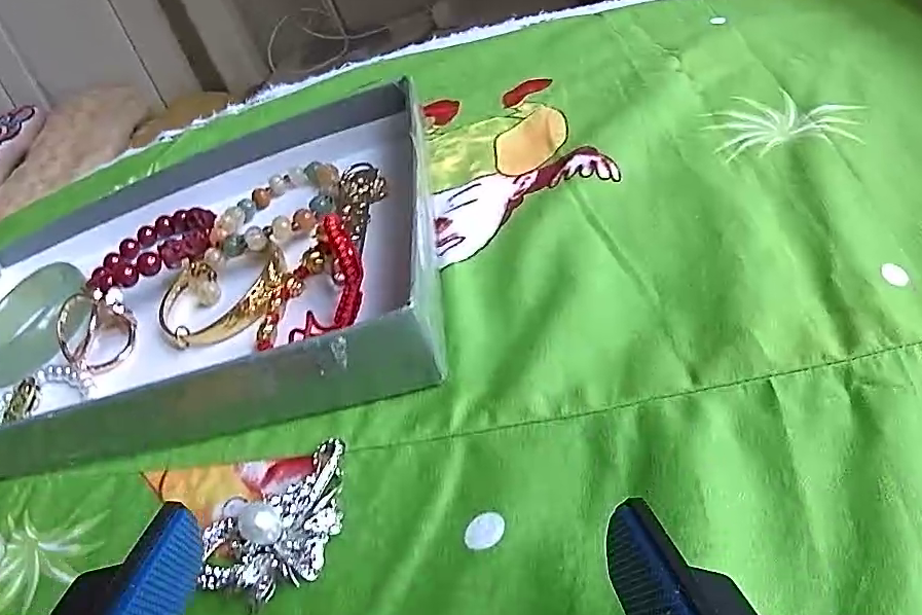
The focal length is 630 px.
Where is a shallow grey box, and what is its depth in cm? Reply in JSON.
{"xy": [385, 354], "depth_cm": 17.5}
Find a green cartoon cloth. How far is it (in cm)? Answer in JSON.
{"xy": [802, 270], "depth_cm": 16.5}
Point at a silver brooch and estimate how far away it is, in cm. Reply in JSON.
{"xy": [271, 540], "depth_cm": 15.7}
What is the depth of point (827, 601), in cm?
10.5
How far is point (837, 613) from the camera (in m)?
0.102
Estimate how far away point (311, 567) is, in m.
0.154
